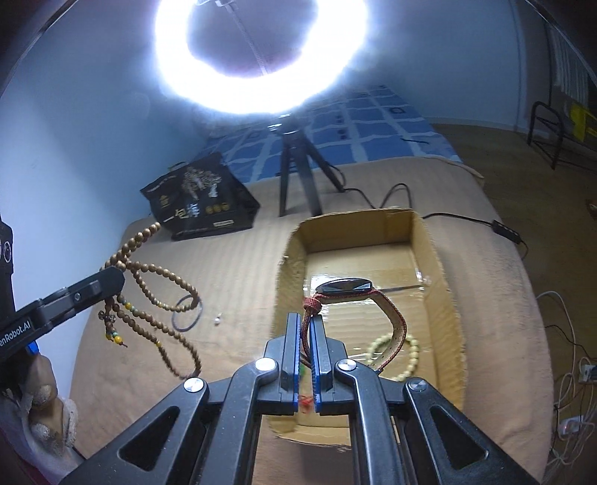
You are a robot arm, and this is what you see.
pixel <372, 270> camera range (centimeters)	29.9
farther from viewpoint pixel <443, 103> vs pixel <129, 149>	pixel <443, 103>
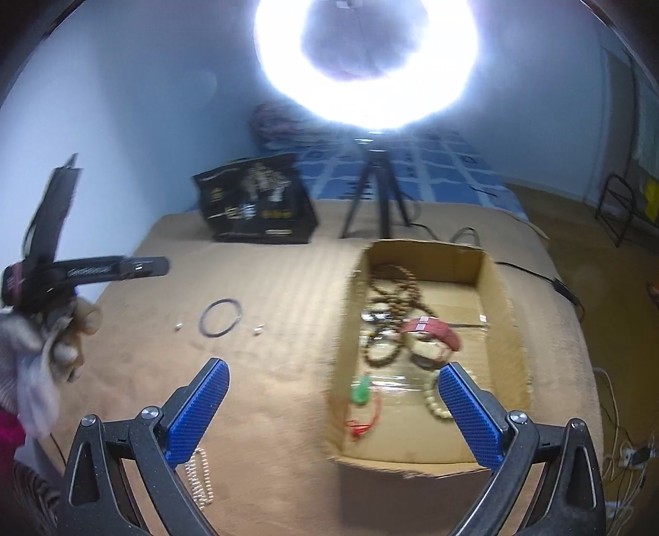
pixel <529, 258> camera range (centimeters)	35.5
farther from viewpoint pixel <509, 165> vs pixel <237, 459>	pixel <509, 165>
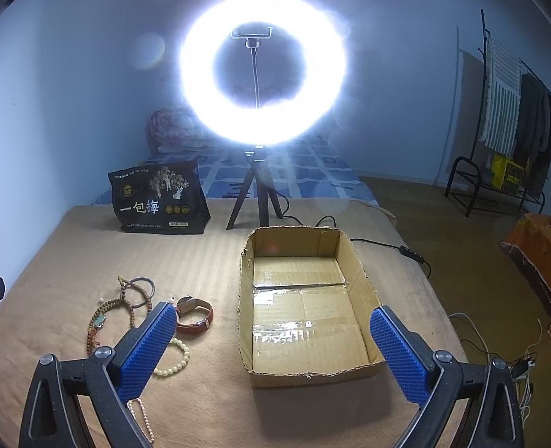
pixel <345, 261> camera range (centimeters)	39.1
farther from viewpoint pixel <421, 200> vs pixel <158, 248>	pixel <421, 200>
